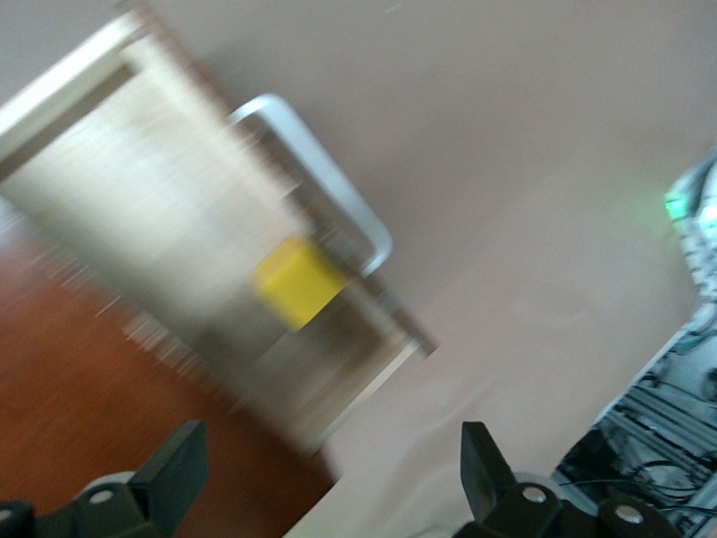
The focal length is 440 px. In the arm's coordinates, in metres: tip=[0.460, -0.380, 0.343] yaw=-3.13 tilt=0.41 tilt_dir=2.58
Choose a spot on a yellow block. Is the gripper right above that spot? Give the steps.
Yellow block: pixel (295, 283)
Spot straight below the gripper: (257, 272)
Error right in the image ≈ 0.027 m
Error up in the image ≈ -0.004 m
Image right, in the arm's axes = (cos(yaw), sin(yaw)) = (cos(-3.13), sin(-3.13)) = (-1.000, -0.012)
Image up, in the arm's axes = (-sin(yaw), cos(yaw)) = (0.012, -1.000)
Move = error right × image right + error up × image up = 0.027 × (-1.000, -0.012) + (-0.004) × (0.012, -1.000) = (-0.027, 0.004) m
New position = tip + move = (0.460, -0.380) + (-0.027, 0.004) = (0.433, -0.376) m
Length of the move = √((-0.027)² + 0.004²) = 0.027 m
Lined up (within 0.02 m)? 0.027 ≥ 0.02, so no
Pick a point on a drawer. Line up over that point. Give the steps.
Drawer: pixel (168, 258)
Spot straight below the gripper: (257, 272)
Error right in the image ≈ -0.070 m
Error up in the image ≈ 0.016 m
Image right, in the arm's axes = (cos(yaw), sin(yaw)) = (cos(-3.13), sin(-3.13)) = (-1.000, -0.012)
Image up, in the arm's axes = (-sin(yaw), cos(yaw)) = (0.012, -1.000)
Move = error right × image right + error up × image up = -0.070 × (-1.000, -0.012) + 0.016 × (0.012, -1.000) = (0.070, -0.015) m
New position = tip + move = (0.460, -0.380) + (0.070, -0.015) = (0.530, -0.395) m
Length of the move = √(0.070² + (-0.015)²) = 0.072 m
Lined up before moving (within 0.02 m)? 0.072 ≥ 0.02, so no
